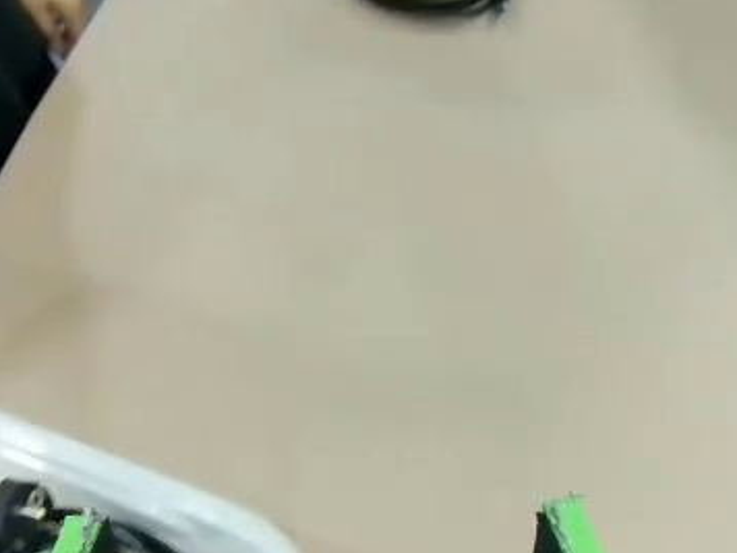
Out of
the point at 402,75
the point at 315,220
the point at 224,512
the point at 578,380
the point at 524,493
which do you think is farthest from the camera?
the point at 402,75

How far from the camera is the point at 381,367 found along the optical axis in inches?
16.83

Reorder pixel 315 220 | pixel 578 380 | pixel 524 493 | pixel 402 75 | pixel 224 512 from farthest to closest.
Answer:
1. pixel 402 75
2. pixel 315 220
3. pixel 578 380
4. pixel 524 493
5. pixel 224 512

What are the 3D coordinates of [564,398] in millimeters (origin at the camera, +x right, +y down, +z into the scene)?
(110, 67, 408)

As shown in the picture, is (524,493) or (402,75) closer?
(524,493)

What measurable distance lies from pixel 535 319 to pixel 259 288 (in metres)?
0.168

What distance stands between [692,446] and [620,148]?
211mm

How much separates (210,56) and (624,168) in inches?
12.76

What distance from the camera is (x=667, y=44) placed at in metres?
0.543

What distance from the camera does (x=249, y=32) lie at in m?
0.581

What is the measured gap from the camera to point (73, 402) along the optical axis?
1.416 feet

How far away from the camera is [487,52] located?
546 mm

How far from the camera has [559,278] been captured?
44.7cm

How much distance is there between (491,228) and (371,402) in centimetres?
13.6

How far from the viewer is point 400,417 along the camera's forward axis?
1.349ft

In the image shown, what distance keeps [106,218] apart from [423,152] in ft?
0.731

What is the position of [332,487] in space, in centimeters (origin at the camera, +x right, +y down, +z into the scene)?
(-1.9, 11.4, 39.4)

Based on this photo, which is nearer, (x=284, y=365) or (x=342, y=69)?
(x=284, y=365)

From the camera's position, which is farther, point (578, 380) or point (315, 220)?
point (315, 220)

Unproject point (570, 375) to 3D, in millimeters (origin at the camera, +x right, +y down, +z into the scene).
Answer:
(116, 55, 415)

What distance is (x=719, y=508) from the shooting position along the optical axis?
0.368m

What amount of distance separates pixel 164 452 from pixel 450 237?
21.7 cm

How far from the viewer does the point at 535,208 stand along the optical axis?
47.3cm
